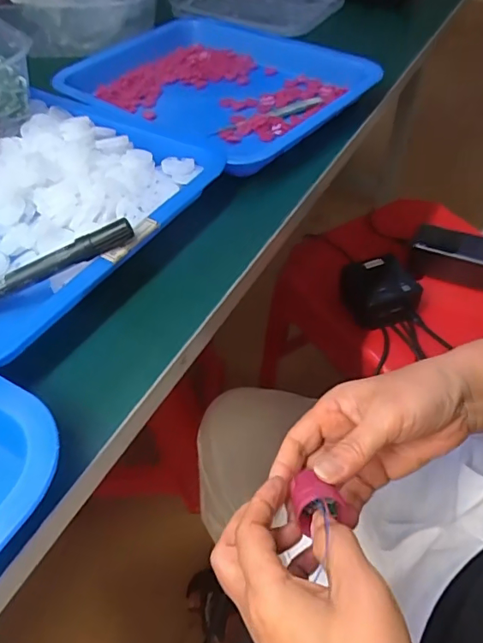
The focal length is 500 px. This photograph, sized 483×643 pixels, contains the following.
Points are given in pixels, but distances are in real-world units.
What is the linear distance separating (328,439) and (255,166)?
0.227 meters

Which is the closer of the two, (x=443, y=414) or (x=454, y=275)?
(x=443, y=414)

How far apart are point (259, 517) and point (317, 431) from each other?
78 millimetres

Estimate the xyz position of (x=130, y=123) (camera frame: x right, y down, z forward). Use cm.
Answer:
(-9.8, -17.6, 44.1)

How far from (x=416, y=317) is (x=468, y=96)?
0.996 metres

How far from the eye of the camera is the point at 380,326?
0.643 metres

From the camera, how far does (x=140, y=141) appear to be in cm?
41.9

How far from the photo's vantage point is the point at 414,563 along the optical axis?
0.385 m

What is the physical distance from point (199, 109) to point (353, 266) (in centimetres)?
27.8

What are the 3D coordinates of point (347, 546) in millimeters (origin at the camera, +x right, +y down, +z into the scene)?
(53, 113, 249)

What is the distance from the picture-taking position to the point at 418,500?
1.442ft

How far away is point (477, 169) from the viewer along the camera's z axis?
1.679 meters

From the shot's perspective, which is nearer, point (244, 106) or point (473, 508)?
point (473, 508)

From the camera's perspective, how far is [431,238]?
0.664 m

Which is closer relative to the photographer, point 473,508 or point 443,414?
point 443,414

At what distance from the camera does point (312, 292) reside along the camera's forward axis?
2.285 feet

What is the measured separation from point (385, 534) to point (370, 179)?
120.7cm

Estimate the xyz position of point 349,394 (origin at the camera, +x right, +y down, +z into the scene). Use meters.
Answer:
(0.073, 0.049, 0.334)

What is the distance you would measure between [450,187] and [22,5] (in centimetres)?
154.1

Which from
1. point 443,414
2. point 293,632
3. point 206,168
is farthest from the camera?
point 206,168

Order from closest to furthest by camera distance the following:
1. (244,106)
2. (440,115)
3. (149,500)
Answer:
(244,106)
(149,500)
(440,115)

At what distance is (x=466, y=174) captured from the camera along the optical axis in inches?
66.62

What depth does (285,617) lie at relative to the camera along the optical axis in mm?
222
